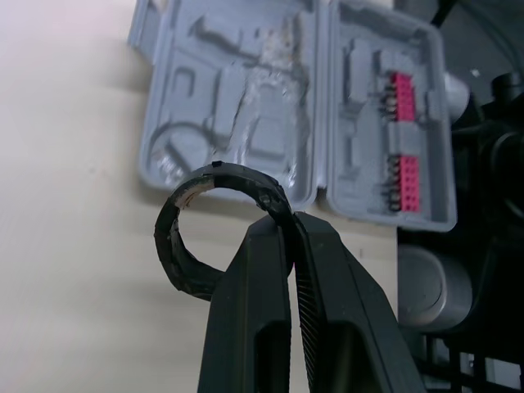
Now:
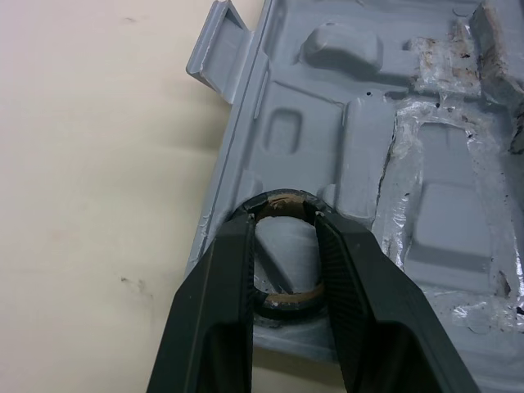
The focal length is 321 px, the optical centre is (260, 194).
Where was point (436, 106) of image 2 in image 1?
[269, 74]
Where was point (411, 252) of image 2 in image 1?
[249, 152]
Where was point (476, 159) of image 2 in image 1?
[284, 106]
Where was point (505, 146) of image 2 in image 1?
[298, 100]
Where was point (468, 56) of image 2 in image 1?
[289, 45]
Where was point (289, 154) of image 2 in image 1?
[187, 96]
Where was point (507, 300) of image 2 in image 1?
[288, 173]
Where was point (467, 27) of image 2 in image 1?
[291, 25]
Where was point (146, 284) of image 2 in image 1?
[106, 170]
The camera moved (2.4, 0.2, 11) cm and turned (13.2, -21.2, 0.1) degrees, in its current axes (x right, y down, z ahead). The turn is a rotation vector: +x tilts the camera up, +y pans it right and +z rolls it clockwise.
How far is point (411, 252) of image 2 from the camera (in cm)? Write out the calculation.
In image 1: (249, 152)
Lens distortion: small
With the camera's turn undone = (249, 152) rotated by (-13.2, 21.2, -0.1) degrees = (372, 227)
Parallax in x = 372 - 411 = -39 px
Pixels from centre = 372 - 260 = 112 px
Depth = (focal length × move right - pixels from centre × move ahead) / parallax = (321 × 2.4 - 112 × 11) / (-39) = (770.4 - 1232) / (-39) = -461.6 / (-39) = 11.8 cm
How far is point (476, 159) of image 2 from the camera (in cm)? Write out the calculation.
In image 1: (284, 106)
Lens distortion: small
With the camera's turn undone = (284, 106) rotated by (-13.2, 21.2, -0.1) degrees = (410, 178)
Parallax in x = 410 - 476 = -66 px
Pixels from centre = 410 - 260 = 150 px
Depth = (focal length × move right - pixels from centre × move ahead) / parallax = (321 × 2.4 - 150 × 11) / (-66) = (770.4 - 1650) / (-66) = -879.6 / (-66) = 13.3 cm
